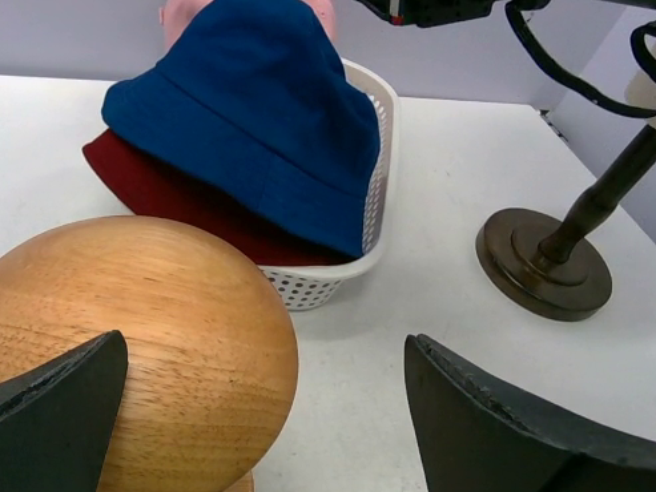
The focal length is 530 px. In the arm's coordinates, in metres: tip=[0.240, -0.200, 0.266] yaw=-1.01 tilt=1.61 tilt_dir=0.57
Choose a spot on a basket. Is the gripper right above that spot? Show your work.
Basket: at (306, 289)
Where the gripper would land: (247, 393)
Offset right in the image ~ 0.069 m
Offset up in the image ~ 0.195 m
Image right, in the arm's axes = (cos(yaw), sin(yaw)) = (cos(-1.01), sin(-1.01)) = (0.532, -0.847)
Image up, in the arm's axes = (-sin(yaw), cos(yaw)) = (0.847, 0.532)
Move = offset right * image right + offset up * image up = 0.069 * (0.532, -0.847) + 0.195 * (0.847, 0.532) = (0.202, 0.045) m
New position = tip + move = (0.240, -0.200) + (0.202, 0.045) = (0.442, -0.155) m
Length of the move = sqrt(0.202**2 + 0.045**2) = 0.207 m
Lined up (within 0.02 m)? 0.207 >= 0.02, so no
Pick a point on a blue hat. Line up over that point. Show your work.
Blue hat: at (250, 107)
Where the gripper would land: (247, 393)
Offset right in the image ~ -0.004 m
Offset up in the image ~ 0.246 m
Image right, in the arm's axes = (cos(yaw), sin(yaw)) = (cos(-1.01), sin(-1.01)) = (0.532, -0.847)
Image up, in the arm's axes = (-sin(yaw), cos(yaw)) = (0.847, 0.532)
Move = offset right * image right + offset up * image up = -0.004 * (0.532, -0.847) + 0.246 * (0.847, 0.532) = (0.206, 0.134) m
New position = tip + move = (0.240, -0.200) + (0.206, 0.134) = (0.446, -0.066) m
Length of the move = sqrt(0.206**2 + 0.134**2) = 0.246 m
Already lined up (within 0.02 m)? 0.246 >= 0.02, so no
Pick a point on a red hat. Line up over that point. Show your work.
Red hat: at (147, 184)
Where the gripper would land: (247, 393)
Offset right in the image ~ -0.065 m
Offset up in the image ~ 0.200 m
Image right, in the arm's axes = (cos(yaw), sin(yaw)) = (cos(-1.01), sin(-1.01)) = (0.532, -0.847)
Image up, in the arm's axes = (-sin(yaw), cos(yaw)) = (0.847, 0.532)
Move = offset right * image right + offset up * image up = -0.065 * (0.532, -0.847) + 0.200 * (0.847, 0.532) = (0.135, 0.161) m
New position = tip + move = (0.240, -0.200) + (0.135, 0.161) = (0.375, -0.039) m
Length of the move = sqrt(0.135**2 + 0.161**2) = 0.210 m
Already lined up (within 0.02 m)? 0.210 >= 0.02, so no
